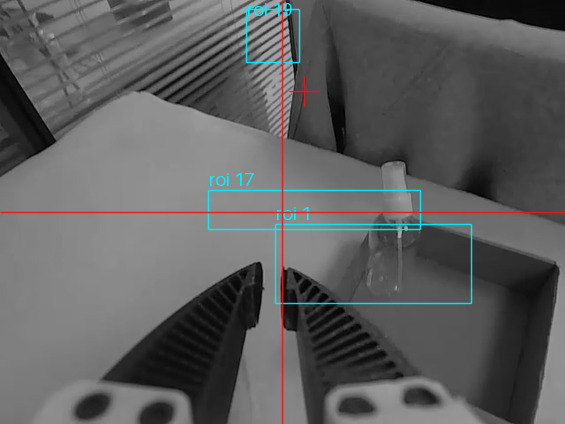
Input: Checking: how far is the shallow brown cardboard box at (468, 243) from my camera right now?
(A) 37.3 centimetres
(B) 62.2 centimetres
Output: (A)
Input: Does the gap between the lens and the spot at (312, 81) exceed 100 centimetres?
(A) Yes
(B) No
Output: (B)
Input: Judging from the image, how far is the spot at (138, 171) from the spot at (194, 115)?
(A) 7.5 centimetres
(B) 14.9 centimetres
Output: (B)
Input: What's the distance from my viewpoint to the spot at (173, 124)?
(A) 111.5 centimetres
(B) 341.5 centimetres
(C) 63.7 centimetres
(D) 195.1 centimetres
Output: (C)
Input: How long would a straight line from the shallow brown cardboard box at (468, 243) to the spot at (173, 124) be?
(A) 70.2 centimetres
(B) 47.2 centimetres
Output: (B)
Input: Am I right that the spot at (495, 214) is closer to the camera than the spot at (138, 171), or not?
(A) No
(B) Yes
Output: (B)
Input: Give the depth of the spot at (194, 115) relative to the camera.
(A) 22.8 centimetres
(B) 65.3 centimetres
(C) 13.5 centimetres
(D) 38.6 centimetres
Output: (B)
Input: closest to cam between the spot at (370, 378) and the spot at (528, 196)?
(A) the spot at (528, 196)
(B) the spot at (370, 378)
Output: (B)
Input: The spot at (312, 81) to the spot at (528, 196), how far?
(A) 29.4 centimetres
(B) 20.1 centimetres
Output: (A)
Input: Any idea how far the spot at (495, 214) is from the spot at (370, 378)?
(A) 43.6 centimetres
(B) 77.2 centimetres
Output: (A)
